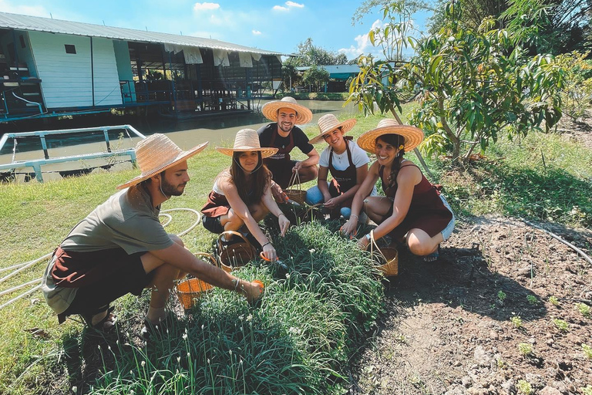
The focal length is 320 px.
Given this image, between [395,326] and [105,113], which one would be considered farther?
[105,113]

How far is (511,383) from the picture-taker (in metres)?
1.62

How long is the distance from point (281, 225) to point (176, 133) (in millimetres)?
11815

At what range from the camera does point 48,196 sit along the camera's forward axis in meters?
4.51

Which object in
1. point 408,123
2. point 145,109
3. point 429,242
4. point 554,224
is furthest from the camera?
point 145,109

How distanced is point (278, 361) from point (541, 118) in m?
3.40

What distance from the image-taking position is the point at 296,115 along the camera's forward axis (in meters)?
3.74

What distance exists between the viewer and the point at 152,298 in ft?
6.21

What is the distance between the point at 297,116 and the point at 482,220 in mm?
2310

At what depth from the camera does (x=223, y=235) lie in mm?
2535

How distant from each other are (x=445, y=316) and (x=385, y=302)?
39cm

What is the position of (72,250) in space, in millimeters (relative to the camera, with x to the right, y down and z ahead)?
(-1195, 283, 1724)

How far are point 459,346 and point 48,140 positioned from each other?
11.8 metres

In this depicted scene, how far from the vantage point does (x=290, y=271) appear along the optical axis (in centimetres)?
225

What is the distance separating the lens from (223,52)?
17.5 m

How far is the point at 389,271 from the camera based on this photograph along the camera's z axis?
7.72ft

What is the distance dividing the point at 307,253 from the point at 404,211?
809mm

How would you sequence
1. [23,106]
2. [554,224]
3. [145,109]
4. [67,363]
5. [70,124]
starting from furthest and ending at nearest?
[145,109]
[70,124]
[23,106]
[554,224]
[67,363]

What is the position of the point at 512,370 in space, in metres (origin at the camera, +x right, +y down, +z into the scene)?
(1.13, 0.91, 1.69)

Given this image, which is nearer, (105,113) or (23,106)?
(23,106)

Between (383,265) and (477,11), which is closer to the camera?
(383,265)

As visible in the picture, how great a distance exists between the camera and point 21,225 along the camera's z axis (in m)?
3.67

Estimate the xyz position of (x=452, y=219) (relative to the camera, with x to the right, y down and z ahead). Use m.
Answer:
(1.30, 0.18, 2.66)
